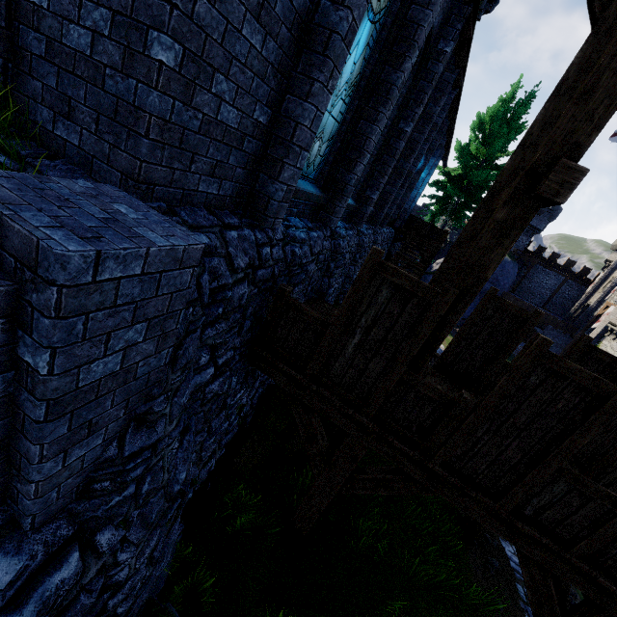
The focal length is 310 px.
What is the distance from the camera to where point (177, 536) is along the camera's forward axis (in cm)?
454

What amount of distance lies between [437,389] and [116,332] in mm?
3725

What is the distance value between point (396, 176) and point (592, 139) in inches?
371

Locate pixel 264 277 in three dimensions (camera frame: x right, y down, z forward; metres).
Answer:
(-0.64, -0.46, 4.50)

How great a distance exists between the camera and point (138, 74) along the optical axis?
2.49 meters

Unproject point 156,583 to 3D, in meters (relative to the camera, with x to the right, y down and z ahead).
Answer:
(-2.06, 3.74, 4.20)

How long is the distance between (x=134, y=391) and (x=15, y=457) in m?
0.74

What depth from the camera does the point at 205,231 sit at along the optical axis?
11.0ft

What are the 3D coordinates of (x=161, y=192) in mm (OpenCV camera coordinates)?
(-1443, -1140, 3027)

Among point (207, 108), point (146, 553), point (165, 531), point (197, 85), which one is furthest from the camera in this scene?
point (165, 531)

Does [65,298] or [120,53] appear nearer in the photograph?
[65,298]

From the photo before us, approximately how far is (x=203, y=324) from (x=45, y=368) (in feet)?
5.92

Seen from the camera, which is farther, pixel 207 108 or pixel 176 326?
pixel 207 108

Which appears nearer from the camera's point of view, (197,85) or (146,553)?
(197,85)

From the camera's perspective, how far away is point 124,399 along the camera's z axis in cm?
236

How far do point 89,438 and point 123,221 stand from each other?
1573 mm

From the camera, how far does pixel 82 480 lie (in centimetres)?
244

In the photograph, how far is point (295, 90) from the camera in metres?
3.77

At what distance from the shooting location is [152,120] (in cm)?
257

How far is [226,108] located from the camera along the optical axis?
3.18 metres

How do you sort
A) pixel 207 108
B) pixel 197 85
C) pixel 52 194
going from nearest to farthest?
pixel 52 194, pixel 197 85, pixel 207 108

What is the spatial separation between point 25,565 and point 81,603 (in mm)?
746

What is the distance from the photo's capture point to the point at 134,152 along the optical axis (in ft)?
8.80
